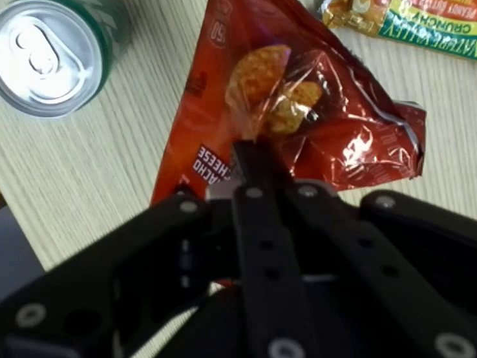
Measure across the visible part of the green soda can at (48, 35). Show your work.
Physical span: about 5.2 cm
Edges: (14, 1), (101, 88)
Span in pixels = sqrt((101 - 14)^2 + (88 - 1)^2) = 123 px
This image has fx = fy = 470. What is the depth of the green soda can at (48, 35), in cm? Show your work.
Depth = focal length * physical span / span in pixels = 470 * 5.2 / 123 = 19.9 cm
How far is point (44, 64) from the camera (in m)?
0.210
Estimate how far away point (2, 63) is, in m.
0.211
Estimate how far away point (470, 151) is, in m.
0.332
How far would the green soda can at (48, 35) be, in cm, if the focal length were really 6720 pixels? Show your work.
Depth = focal length * physical span / span in pixels = 6720 * 5.2 / 123 = 284.1 cm
